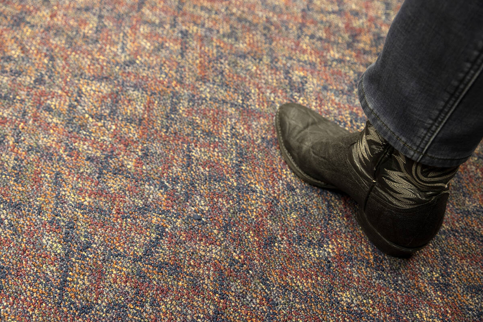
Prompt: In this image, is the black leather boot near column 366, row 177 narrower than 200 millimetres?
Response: yes

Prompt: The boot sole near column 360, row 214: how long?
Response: 282 millimetres

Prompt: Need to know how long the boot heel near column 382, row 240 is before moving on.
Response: 94 millimetres

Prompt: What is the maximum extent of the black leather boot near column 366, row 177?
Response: 276 millimetres

